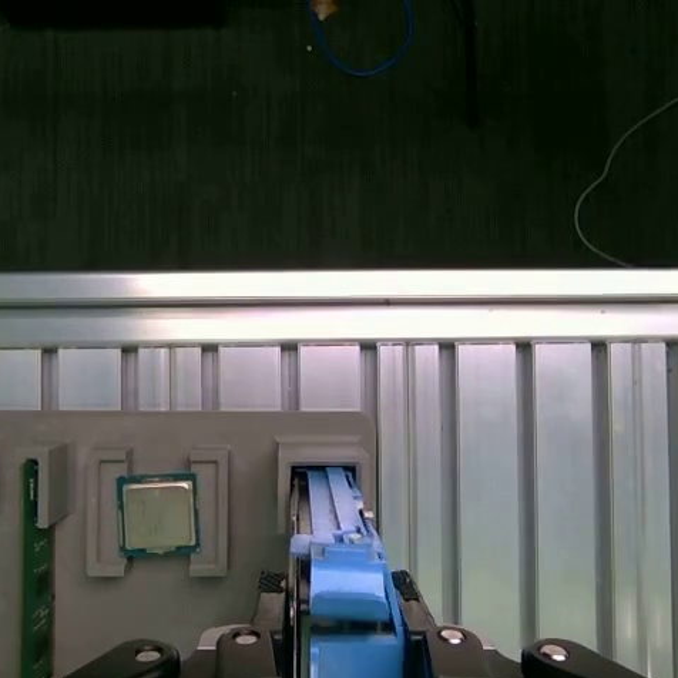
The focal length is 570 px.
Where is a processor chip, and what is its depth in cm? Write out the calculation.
Position in the image: (158, 516)
Edge pixels: (155, 476), (160, 554)
Size in the image = √((160 − 155)² + (554 − 476)²) = 78 px
Real size ≈ 3.6 cm
Distance from the camera = focal length × real size ÷ size in the image = 570 × 3.6 ÷ 78 = 26.3 cm
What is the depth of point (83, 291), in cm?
27.9
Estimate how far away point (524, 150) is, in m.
1.132
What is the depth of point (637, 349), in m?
0.290
